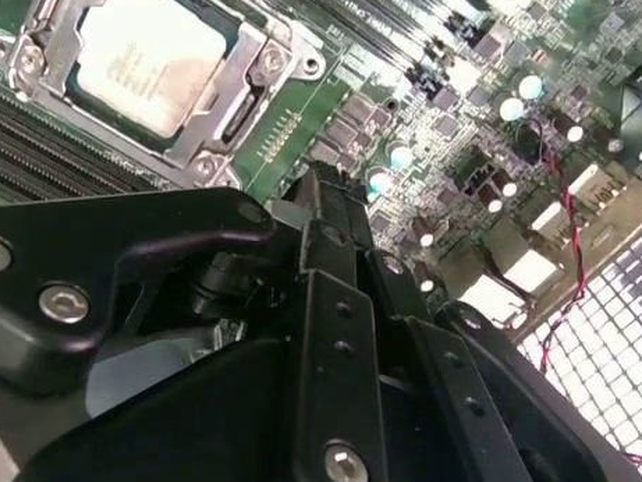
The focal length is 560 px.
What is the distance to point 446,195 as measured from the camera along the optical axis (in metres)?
0.219

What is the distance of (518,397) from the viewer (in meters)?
0.103

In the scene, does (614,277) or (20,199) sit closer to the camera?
(614,277)

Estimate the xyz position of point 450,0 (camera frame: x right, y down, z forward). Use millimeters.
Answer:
(42, -78, 180)

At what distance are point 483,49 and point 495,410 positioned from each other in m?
0.125

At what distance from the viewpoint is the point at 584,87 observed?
200 mm

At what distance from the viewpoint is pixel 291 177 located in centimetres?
21.3

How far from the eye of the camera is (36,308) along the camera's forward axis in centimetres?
6.5

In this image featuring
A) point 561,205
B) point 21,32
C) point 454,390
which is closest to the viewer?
point 454,390

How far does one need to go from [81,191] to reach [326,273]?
0.487 ft

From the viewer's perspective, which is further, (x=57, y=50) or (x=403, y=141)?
(x=403, y=141)

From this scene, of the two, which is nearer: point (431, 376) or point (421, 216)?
point (431, 376)

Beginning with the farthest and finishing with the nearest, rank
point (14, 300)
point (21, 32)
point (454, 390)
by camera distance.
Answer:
1. point (21, 32)
2. point (454, 390)
3. point (14, 300)

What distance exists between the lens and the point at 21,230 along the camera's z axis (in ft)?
0.244

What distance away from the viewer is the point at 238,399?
0.241 feet

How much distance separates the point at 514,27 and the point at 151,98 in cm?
12.6

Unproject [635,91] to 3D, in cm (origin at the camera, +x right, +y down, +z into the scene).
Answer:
(11.2, -5.3, 20.0)

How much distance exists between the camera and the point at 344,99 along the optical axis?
7.77 inches

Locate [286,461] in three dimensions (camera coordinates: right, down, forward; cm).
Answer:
(-0.4, 2.5, 6.3)

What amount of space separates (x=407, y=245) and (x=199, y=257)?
0.141 meters

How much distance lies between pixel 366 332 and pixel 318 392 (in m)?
0.021

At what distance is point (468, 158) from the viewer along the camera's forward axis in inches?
8.34
